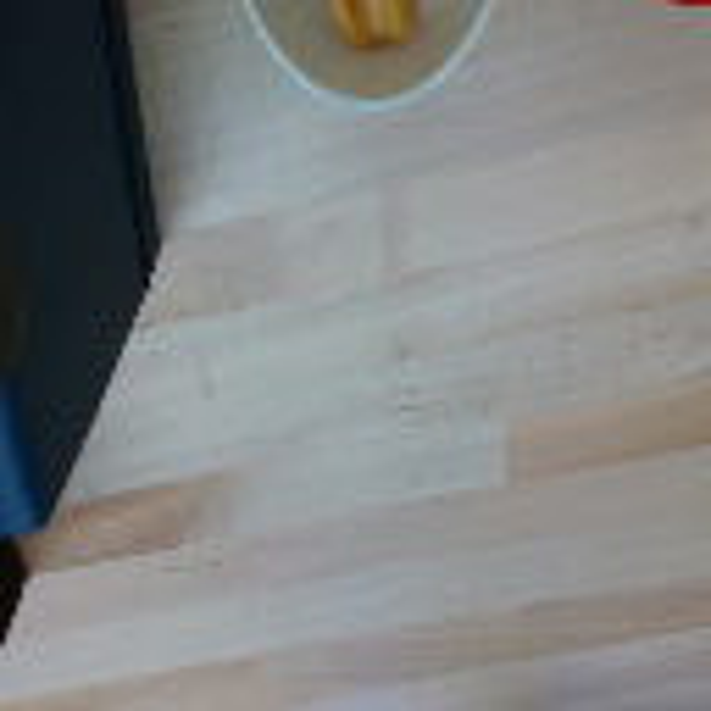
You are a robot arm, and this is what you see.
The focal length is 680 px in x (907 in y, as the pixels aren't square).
Question: Tell me the distance from the viewpoint to the spot at pixel (36, 602). I need it in cm. Reply in plain English.
Answer: About 43.5 cm.

Question: Order the spot at pixel (147, 324) and the spot at pixel (258, 624) by distance to the camera: which is closest? Reply in plain English.
Answer: The spot at pixel (147, 324) is nearer.

Question: The spot at pixel (252, 580) nearer to the lens than the spot at pixel (163, 263)? True or false?
Answer: False.

Question: Which is closer to the camera if you compare the spot at pixel (458, 524) and the spot at pixel (224, 52)? Reply in plain English.
Answer: The spot at pixel (224, 52), by the look of it.

Question: Report the point-to-point distance between the spot at pixel (36, 602) and the spot at pixel (224, 52). I need it in cm. Reply in plain English.
Answer: Just about 28.8 cm.

